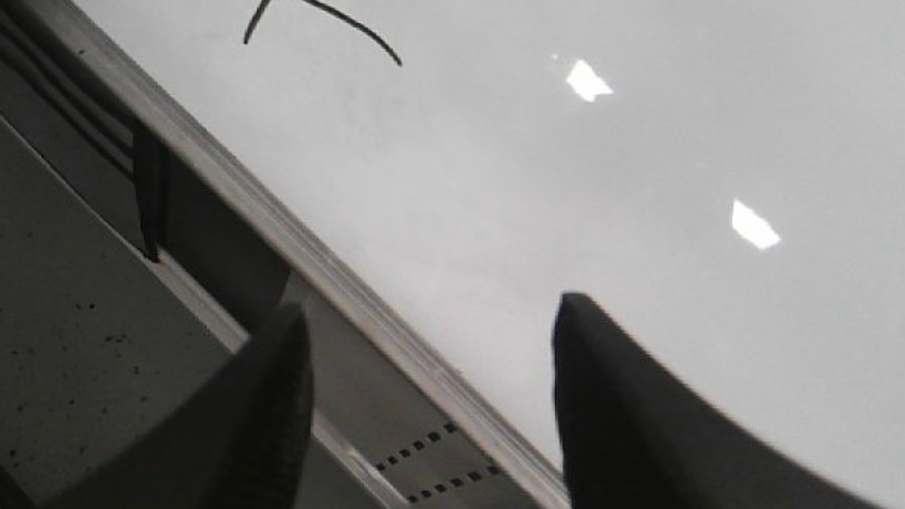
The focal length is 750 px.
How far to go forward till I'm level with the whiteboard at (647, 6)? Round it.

~20 cm

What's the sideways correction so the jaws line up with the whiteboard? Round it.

9 cm to the right

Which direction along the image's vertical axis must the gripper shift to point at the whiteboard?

up

